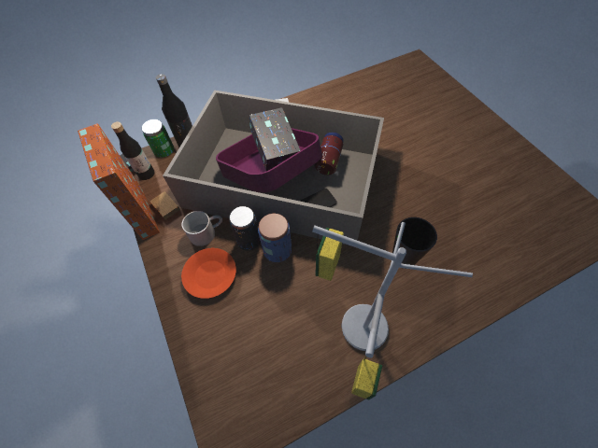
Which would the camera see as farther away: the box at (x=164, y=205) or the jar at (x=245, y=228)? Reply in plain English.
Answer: That's the box.
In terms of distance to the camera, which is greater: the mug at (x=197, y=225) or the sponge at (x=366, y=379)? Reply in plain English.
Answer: The mug, by depth.
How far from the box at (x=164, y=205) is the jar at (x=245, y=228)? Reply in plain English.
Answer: Approximately 35.8 cm.
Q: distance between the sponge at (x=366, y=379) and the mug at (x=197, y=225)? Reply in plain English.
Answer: About 72.2 cm.
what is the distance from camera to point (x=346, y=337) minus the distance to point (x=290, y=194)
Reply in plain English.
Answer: My estimate is -26.3 cm.
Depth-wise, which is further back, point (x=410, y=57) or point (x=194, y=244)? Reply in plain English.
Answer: I'd go with point (x=410, y=57).
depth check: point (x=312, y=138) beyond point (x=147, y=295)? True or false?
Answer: false
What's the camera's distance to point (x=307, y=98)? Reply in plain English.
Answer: It's about 145.7 cm away.
